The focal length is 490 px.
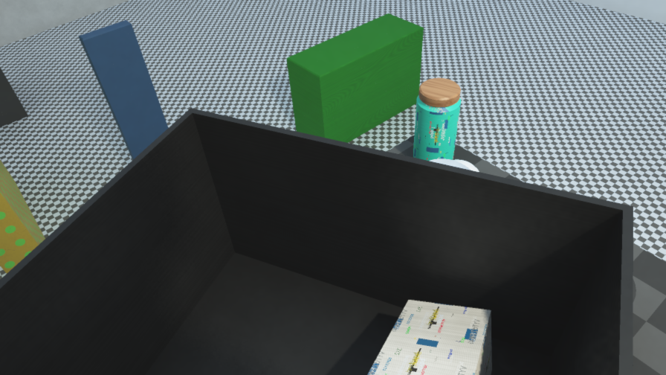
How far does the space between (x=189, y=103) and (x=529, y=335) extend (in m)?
2.17

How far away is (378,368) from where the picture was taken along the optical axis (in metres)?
0.40

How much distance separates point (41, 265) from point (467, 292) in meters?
0.38

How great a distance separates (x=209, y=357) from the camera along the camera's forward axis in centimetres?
52.9

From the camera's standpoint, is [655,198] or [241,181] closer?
[241,181]

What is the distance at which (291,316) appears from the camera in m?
0.56

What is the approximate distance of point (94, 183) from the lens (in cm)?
199.0

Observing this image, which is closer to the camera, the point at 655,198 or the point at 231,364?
the point at 231,364

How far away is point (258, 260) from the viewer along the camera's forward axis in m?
0.62

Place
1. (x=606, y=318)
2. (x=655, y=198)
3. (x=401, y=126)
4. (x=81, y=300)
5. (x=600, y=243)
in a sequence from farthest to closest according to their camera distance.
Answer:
(x=401, y=126) → (x=655, y=198) → (x=81, y=300) → (x=600, y=243) → (x=606, y=318)

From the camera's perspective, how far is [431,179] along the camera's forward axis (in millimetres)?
415

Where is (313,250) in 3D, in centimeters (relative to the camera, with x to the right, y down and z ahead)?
(-2.2, 7.2, 55.7)

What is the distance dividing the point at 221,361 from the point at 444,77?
214.6cm

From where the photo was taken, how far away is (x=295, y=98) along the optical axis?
2.00 meters

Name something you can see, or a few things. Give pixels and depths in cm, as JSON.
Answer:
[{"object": "jar", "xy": [436, 119], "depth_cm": 66.8}]

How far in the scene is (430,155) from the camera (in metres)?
0.71

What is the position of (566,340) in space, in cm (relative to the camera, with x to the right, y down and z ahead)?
(21.2, 13.9, 44.4)

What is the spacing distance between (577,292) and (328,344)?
0.837 feet
